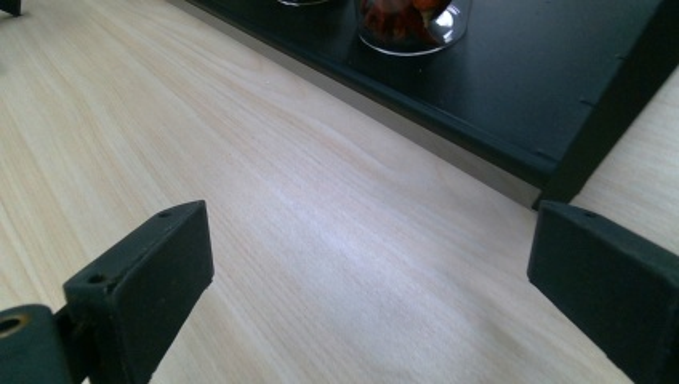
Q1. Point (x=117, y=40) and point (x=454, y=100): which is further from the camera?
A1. point (x=117, y=40)

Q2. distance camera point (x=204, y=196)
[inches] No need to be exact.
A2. 6

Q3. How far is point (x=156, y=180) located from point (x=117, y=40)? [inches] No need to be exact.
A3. 6

